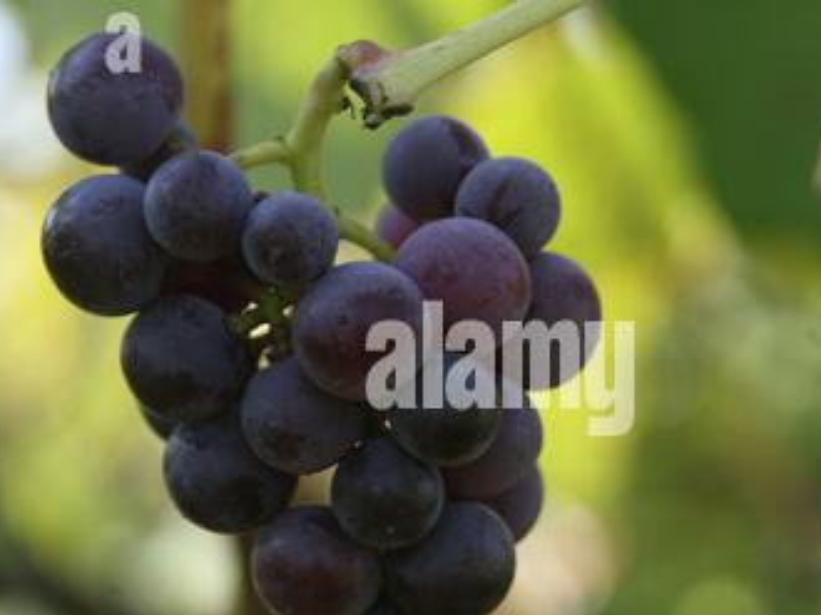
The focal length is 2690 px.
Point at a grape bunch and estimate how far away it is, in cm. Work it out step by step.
Location: (307, 354)
Edge pixels: (73, 51), (506, 588)
Span in the image = √((506 − 73)² + (588 − 51)²) = 690 px
Physical span ≈ 8.5 cm
Depth = focal length × physical span ÷ span in the image = 2690 × 8.5 ÷ 690 = 33.1 cm
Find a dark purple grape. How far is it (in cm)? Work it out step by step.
Location: (103, 247)
Edge pixels: (80, 183), (128, 312)
Span in the image = √((128 − 80)² + (312 − 183)²) = 138 px
Physical span ≈ 1.7 cm
Depth = focal length × physical span ÷ span in the image = 2690 × 1.7 ÷ 138 = 33.1 cm
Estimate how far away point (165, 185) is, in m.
0.322
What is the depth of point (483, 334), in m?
0.331
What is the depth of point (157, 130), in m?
0.337
